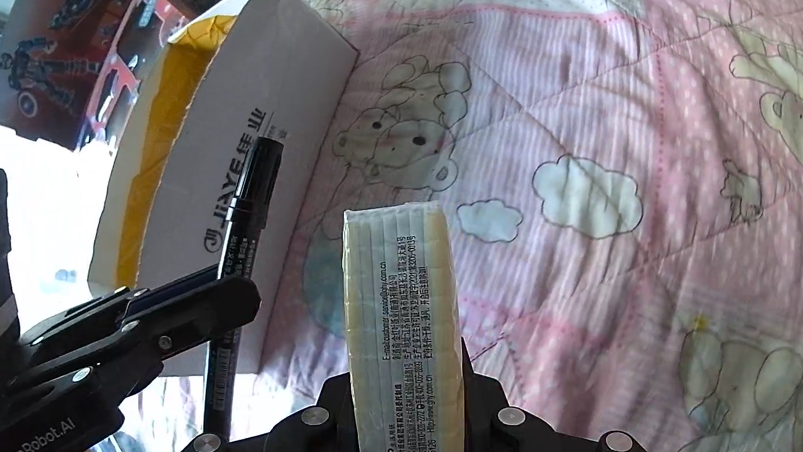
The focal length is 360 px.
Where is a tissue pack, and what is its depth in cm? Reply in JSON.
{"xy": [404, 334], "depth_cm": 7.4}
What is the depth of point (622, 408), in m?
0.15
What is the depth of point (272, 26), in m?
0.21
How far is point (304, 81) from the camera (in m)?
0.25
